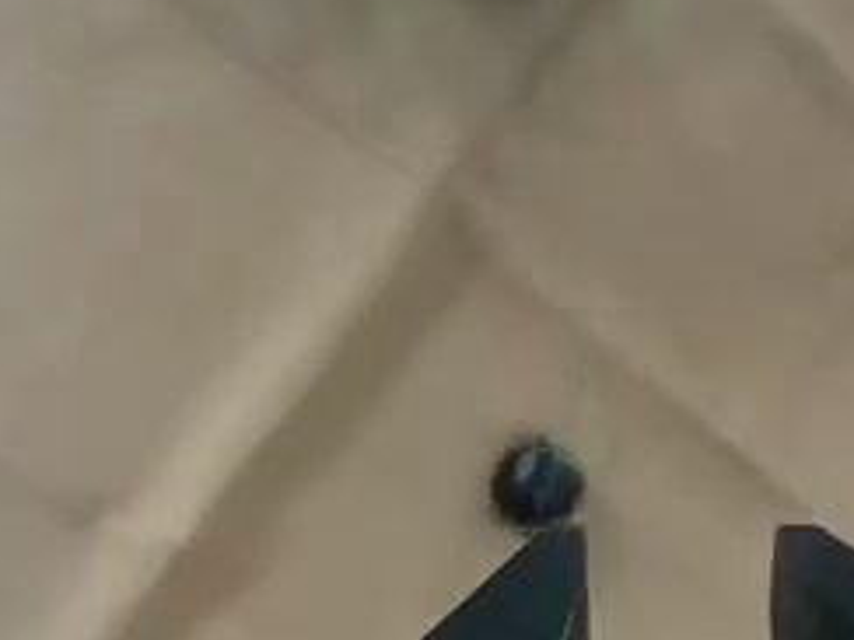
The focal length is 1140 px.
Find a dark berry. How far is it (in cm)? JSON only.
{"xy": [533, 480], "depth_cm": 29.6}
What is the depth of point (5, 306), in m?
0.265
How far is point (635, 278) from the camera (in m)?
0.322
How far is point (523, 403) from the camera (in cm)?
30.8
